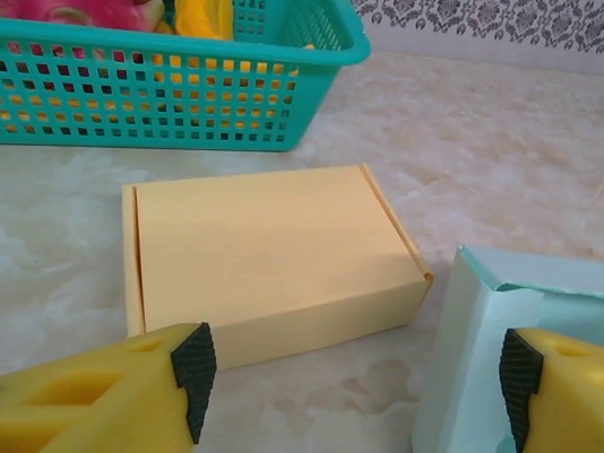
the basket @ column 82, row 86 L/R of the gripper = Left
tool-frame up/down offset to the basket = Up: 0.3 inches
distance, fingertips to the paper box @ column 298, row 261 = 5.6 inches
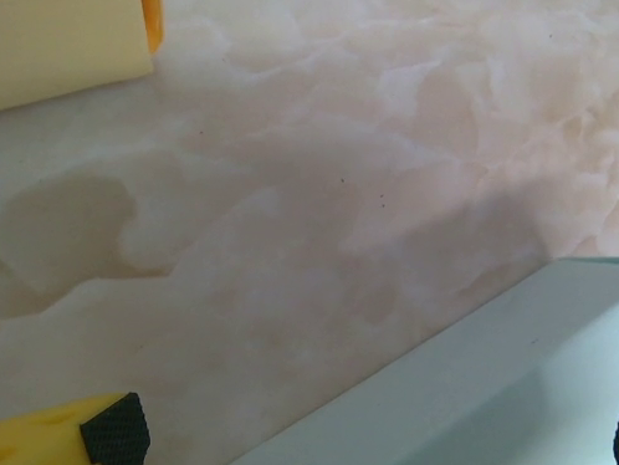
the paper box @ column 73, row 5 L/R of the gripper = Left
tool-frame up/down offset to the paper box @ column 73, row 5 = Up: 2.8 inches
